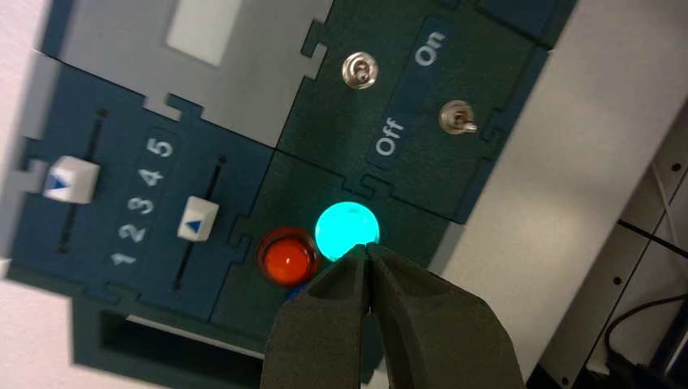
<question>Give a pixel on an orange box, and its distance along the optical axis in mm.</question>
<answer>I can't answer that: there isn't an orange box in the photo.</answer>
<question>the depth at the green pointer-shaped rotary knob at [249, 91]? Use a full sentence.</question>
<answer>I can't answer that: there isn't a green pointer-shaped rotary knob in the photo.</answer>
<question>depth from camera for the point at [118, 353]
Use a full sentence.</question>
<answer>In camera coordinates, the point at [118, 353] has a depth of 185 millimetres.</answer>
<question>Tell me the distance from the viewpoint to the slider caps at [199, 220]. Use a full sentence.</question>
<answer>The slider caps at [199, 220] appears at a camera distance of 160 millimetres.</answer>
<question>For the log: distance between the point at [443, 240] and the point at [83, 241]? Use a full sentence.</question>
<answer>The 3D distance between the point at [443, 240] and the point at [83, 241] comes to 183 millimetres.</answer>
